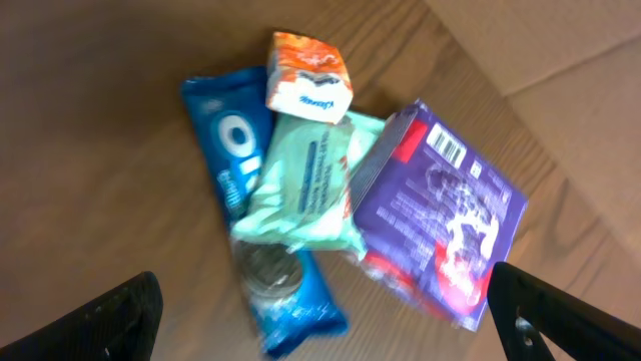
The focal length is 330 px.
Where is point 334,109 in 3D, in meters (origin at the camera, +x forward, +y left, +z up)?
(0.224, -0.011, 0.048)

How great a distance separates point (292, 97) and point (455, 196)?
13.6 cm

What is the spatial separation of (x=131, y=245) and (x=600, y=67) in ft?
1.28

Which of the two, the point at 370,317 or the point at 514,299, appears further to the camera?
the point at 370,317

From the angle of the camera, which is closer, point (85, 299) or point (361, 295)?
point (85, 299)

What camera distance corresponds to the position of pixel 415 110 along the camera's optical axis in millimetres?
252

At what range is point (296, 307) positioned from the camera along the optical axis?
0.22 metres

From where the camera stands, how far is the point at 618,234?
36.9cm

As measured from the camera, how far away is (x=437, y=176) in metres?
0.24

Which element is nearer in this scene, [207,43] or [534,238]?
[207,43]

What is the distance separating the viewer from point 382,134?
25.3 cm

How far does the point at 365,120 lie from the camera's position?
0.26 metres

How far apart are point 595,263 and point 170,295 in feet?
1.38

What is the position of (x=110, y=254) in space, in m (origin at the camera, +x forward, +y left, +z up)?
(0.209, 0.134, -0.049)

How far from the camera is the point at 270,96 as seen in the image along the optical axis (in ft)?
0.71

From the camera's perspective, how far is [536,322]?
2.96 inches

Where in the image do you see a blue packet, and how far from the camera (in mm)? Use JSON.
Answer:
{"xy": [225, 150], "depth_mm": 218}

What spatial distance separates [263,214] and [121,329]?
0.437ft
